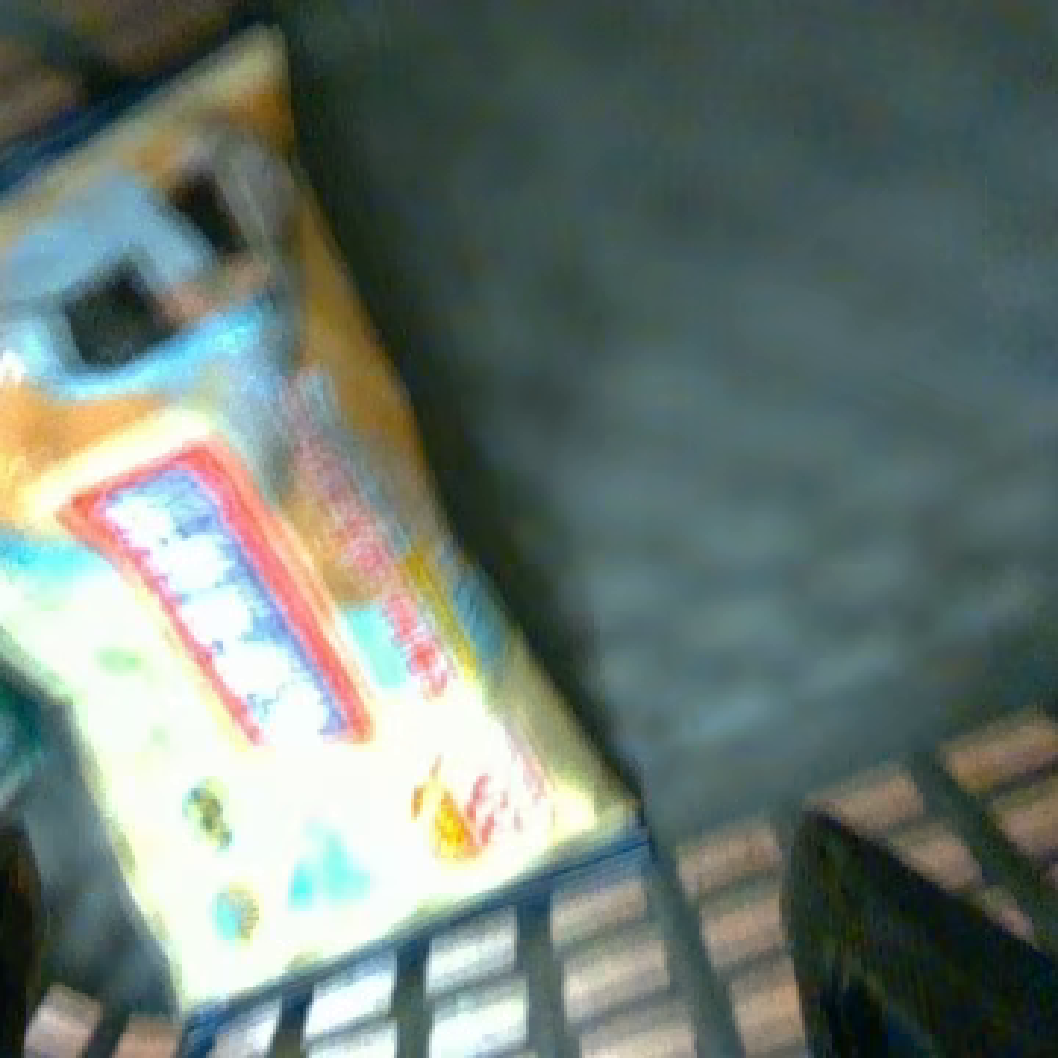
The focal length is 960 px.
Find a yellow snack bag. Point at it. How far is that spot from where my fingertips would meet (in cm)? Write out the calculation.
Where the fingertips would meet: pixel (411, 869), depth ≈ 9.5 cm
Yellow snack bag: pixel (101, 409), depth ≈ 19.4 cm
Ahead = object depth − fingertip depth = 19.4 − 9.5 = 9.9 cm
Right of the fingertips ≈ -6.4 cm
Down from the fingertips ≈ -5.9 cm
Total distance = √(ahead² + right² + down²) = √(9.9² + (-6.4)² + (-5.9)²) = 13.2 cm
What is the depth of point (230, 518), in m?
0.204
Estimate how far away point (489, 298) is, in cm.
23.5
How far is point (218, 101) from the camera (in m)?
0.192
